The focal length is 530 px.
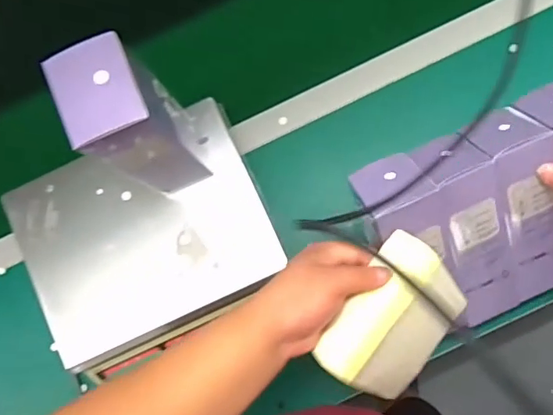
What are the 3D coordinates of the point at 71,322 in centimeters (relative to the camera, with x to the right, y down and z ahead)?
(-23.3, 13.2, 61.8)

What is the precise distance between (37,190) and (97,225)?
0.263 feet

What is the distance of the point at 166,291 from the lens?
596 mm

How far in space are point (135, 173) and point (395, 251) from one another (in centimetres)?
32.4

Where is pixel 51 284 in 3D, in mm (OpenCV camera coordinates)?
(-256, 90, 625)

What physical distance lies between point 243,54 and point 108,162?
0.264 meters

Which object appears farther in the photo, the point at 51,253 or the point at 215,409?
the point at 51,253

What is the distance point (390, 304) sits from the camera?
43.9cm

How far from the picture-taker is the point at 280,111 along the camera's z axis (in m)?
0.726

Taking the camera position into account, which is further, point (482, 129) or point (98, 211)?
point (98, 211)

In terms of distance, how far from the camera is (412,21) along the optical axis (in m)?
0.773

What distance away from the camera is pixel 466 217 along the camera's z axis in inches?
19.52

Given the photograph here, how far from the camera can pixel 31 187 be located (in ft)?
2.077

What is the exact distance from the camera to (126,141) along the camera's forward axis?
24.25 inches

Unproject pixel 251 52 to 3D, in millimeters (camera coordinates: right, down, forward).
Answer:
(-34, -220, 772)

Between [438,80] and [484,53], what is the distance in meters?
0.068

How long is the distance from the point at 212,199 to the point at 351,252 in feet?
0.696

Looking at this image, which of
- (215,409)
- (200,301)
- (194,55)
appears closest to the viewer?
(215,409)

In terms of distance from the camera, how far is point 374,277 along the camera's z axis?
1.453ft

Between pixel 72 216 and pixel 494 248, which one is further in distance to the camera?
pixel 72 216

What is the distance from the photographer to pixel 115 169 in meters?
0.624

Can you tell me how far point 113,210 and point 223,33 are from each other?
30.3 cm

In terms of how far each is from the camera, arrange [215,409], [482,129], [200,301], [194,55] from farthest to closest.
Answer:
1. [194,55]
2. [200,301]
3. [482,129]
4. [215,409]
